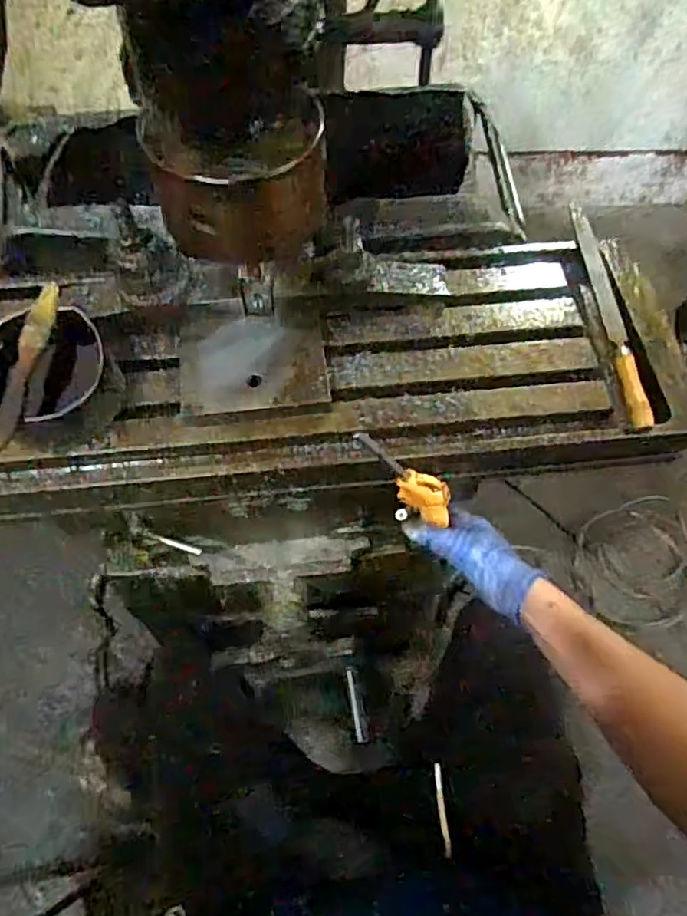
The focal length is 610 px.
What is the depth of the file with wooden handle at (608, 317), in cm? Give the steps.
Endpoints: (571, 204), (645, 431)
Real size ≈ 23.1 cm
Apparent size = √((645 - 571)² + (431 - 204)²) = 239 px
Distance = focal length · real size / apparent size = 610 · 23.1 / 239 = 59.0 cm
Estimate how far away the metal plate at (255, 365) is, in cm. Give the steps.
Endpoints: (179, 371), (324, 356)
Real size ≈ 12.8 cm
Apparent size = √((324 - 179)² + (371 - 356)²) = 146 px
Distance = focal length · real size / apparent size = 610 · 12.8 / 146 = 53.5 cm
